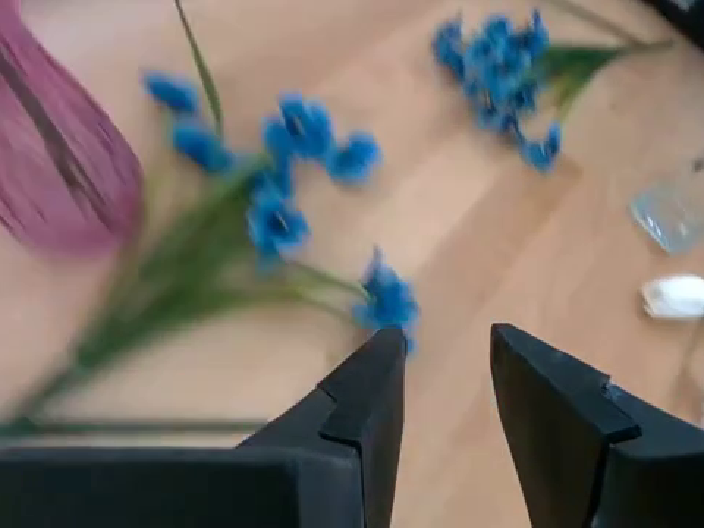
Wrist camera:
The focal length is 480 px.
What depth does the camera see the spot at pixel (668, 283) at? Around 31.5 centimeters.
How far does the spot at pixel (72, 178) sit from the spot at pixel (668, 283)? Around 36.3 centimeters.
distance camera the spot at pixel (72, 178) Around 22.0 centimeters.
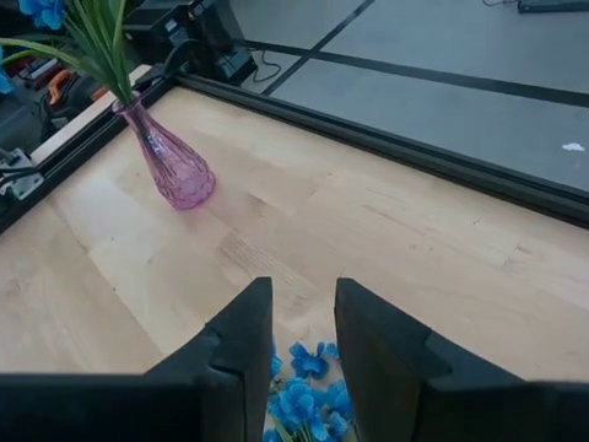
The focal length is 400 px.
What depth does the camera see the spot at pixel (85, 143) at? Around 67.0 centimeters.
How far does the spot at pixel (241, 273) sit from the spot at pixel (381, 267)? Around 14.0 centimeters.
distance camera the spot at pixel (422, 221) Around 37.0 centimeters.
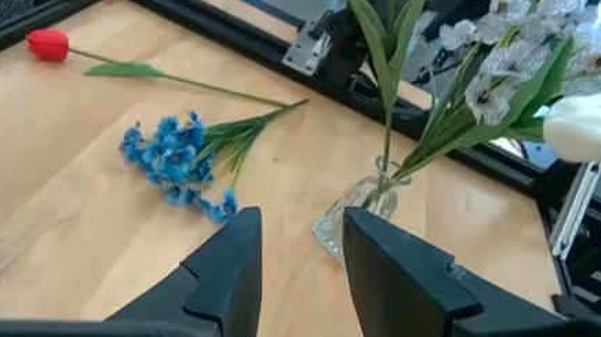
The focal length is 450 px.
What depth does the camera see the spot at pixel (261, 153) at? Around 53.4 centimeters.
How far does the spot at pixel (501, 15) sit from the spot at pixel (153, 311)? Around 29.4 centimeters.
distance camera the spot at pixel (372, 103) Around 68.6 centimeters.
